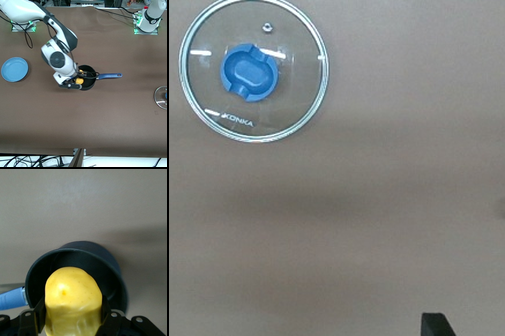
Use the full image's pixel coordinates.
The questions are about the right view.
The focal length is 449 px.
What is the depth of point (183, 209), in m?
0.57
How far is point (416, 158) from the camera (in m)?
0.56
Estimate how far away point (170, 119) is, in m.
0.54
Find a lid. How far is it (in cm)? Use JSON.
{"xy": [254, 83], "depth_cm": 47.7}
